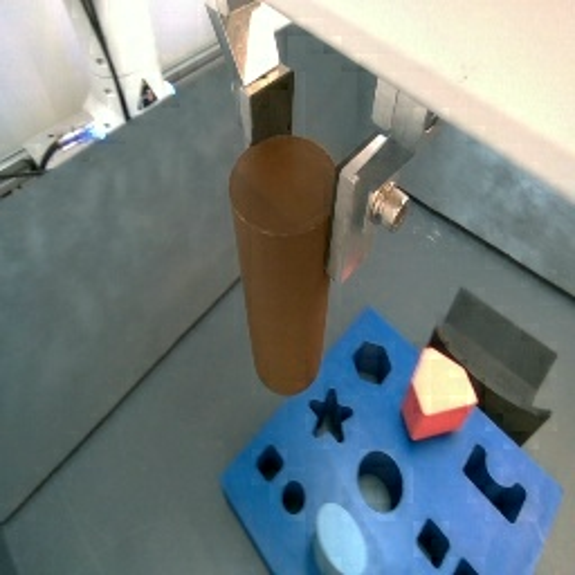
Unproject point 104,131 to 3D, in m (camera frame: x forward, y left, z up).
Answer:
(0.564, 0.285, 0.192)

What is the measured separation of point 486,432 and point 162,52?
926mm

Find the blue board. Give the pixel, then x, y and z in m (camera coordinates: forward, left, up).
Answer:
(288,468), at (0.337, -0.007, -0.129)

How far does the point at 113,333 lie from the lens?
418mm

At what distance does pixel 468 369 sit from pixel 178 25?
2.933 ft

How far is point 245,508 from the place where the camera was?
31.9cm

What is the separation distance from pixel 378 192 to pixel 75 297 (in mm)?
386

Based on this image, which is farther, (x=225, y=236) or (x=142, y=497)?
(x=225, y=236)

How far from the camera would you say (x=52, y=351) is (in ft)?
1.256

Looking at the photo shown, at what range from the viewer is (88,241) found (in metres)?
0.406

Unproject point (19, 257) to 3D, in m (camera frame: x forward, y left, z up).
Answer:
(0.367, 0.276, 0.026)

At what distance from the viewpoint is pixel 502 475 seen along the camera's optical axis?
1.085ft

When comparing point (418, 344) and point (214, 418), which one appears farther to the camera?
point (418, 344)

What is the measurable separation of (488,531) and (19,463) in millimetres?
461

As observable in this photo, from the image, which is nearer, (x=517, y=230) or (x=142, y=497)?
(x=142, y=497)

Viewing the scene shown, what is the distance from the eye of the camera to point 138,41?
20.50 inches

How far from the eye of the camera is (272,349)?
0.564 feet

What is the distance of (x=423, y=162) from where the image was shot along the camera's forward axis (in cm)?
59.1
